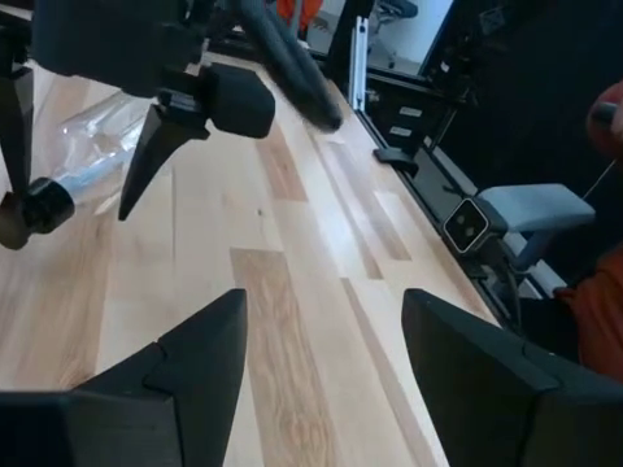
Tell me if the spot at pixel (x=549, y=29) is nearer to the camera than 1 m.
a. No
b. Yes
a
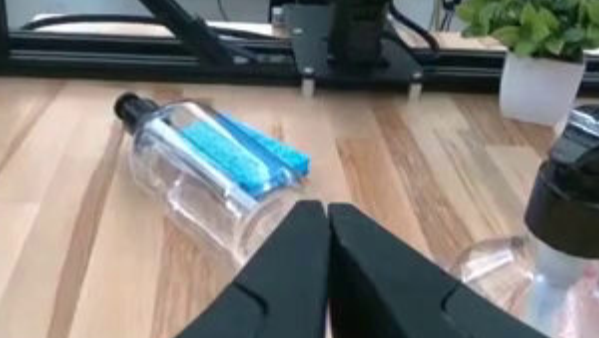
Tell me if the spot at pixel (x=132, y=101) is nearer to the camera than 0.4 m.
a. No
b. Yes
a
